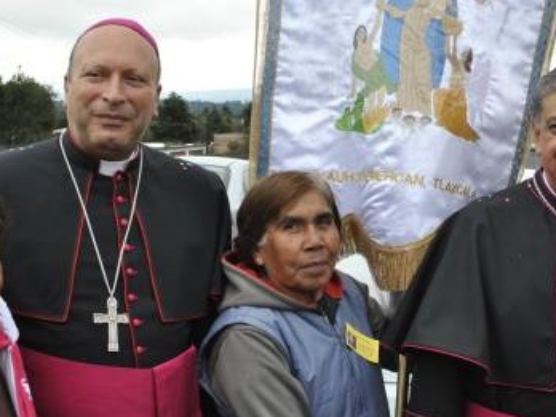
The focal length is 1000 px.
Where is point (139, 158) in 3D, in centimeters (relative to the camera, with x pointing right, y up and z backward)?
(-42, 15, -310)

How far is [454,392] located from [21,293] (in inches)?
48.1

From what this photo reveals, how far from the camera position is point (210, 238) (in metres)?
3.09

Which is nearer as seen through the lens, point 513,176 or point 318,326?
point 318,326

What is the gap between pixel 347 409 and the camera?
105 inches

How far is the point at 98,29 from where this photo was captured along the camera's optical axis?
293 centimetres

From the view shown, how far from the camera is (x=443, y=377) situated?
102 inches

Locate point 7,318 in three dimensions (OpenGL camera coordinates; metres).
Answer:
(-0.68, -0.28, -2.57)

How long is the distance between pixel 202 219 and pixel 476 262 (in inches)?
35.4

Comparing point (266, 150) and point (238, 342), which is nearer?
point (238, 342)

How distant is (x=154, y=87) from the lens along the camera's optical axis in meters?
2.99

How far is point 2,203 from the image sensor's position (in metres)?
2.63

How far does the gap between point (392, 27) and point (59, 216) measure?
1.21 metres

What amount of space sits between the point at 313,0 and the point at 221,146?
135 feet

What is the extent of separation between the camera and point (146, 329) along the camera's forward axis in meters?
2.87

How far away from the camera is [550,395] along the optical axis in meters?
2.58

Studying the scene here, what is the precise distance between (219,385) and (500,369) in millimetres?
744

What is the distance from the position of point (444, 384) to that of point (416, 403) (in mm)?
93

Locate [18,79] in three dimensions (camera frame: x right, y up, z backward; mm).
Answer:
(-16443, 8237, -64921)

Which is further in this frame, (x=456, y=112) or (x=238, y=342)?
(x=456, y=112)

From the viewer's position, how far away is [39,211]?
292 cm
